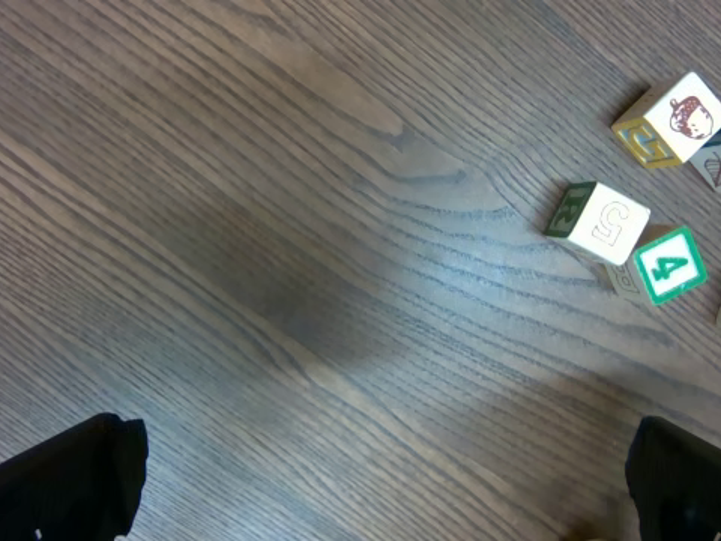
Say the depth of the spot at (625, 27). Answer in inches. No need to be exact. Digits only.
10
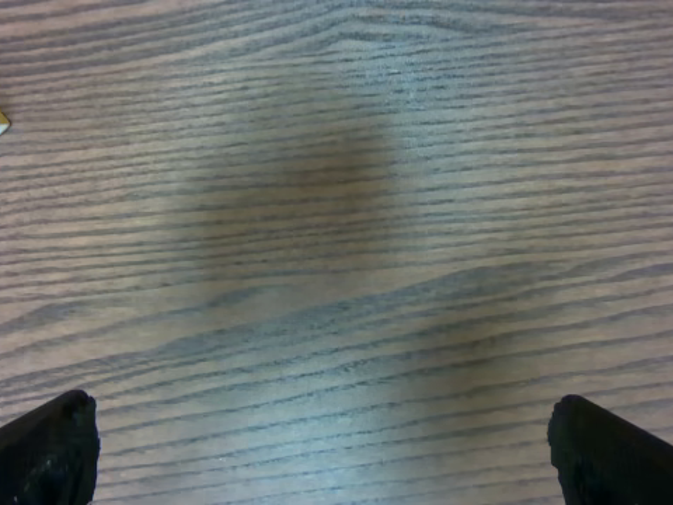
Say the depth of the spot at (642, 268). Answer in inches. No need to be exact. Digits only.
6
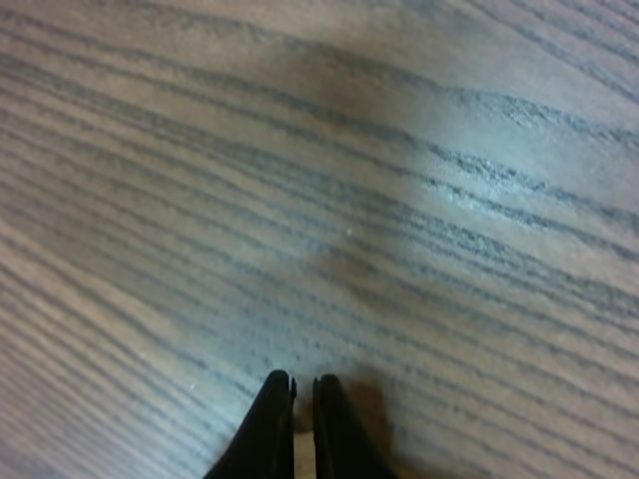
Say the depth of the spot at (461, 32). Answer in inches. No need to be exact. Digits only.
4
